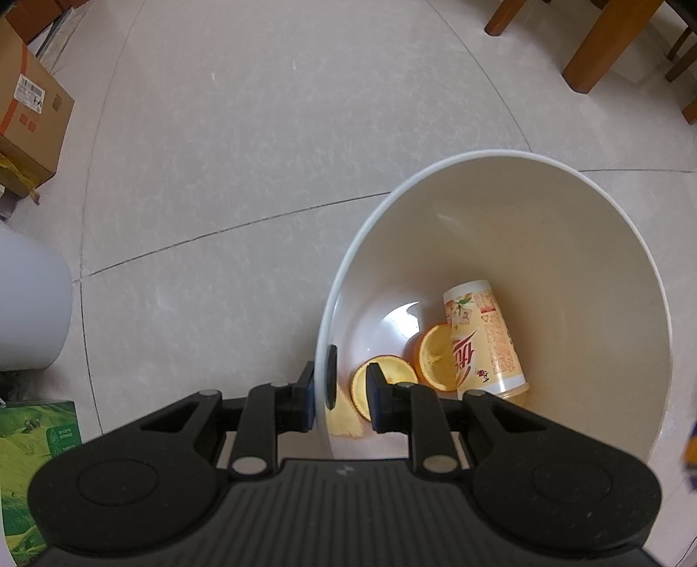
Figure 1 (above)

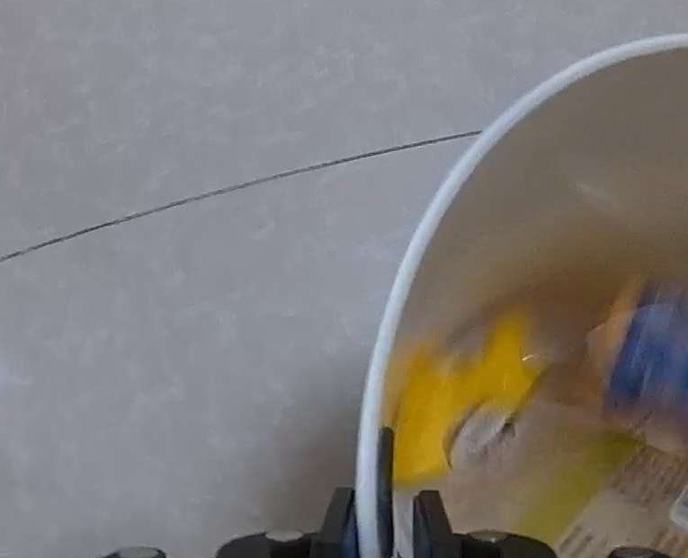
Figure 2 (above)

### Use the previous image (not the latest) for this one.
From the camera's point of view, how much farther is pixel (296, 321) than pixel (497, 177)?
22.0 centimeters

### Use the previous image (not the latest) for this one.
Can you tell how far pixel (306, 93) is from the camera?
44.5 centimeters

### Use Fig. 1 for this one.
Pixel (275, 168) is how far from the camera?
42.0 centimeters

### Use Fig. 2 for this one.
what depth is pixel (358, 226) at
40.9 centimeters

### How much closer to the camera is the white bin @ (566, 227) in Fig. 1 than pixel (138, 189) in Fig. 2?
25.6 centimeters

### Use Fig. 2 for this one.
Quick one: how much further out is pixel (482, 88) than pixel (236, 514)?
6.7 centimeters

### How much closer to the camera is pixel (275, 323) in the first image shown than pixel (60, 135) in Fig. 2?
6.2 centimeters

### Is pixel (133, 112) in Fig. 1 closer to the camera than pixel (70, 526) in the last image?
no

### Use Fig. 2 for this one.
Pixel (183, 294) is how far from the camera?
40.5 centimeters

